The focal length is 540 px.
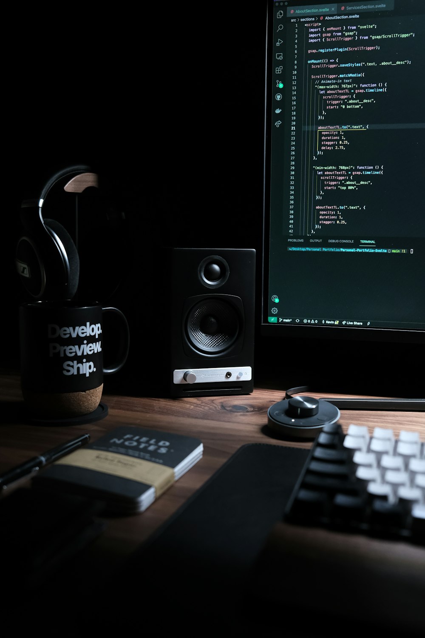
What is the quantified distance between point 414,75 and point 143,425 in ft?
1.88

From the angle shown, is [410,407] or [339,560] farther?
[410,407]

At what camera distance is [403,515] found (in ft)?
1.24

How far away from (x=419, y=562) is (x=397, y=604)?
47mm

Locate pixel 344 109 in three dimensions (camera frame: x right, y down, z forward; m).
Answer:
(0.18, -0.29, 0.74)

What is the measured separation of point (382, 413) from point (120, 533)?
43cm

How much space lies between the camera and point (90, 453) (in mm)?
524

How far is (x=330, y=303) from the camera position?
0.78 meters

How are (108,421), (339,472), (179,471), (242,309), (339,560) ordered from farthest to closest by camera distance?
(242,309) > (108,421) > (179,471) > (339,472) > (339,560)

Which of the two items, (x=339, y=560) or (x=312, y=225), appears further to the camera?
(x=312, y=225)

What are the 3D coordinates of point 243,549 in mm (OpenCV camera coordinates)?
(22, 167, 390)

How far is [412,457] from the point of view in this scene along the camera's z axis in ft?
1.50

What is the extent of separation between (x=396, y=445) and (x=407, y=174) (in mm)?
398

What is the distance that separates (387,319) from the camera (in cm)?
76

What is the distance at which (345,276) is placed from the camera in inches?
30.2

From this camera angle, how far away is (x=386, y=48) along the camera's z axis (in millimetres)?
715

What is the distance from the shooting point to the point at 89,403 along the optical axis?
69 centimetres

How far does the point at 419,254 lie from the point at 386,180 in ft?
0.36

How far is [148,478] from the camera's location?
0.47 m

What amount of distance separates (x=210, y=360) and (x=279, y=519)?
39cm

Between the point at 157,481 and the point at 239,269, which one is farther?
the point at 239,269

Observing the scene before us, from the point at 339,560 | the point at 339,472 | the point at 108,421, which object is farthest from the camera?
the point at 108,421

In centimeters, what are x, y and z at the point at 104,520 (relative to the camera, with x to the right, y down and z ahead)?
(-9, 16, 44)
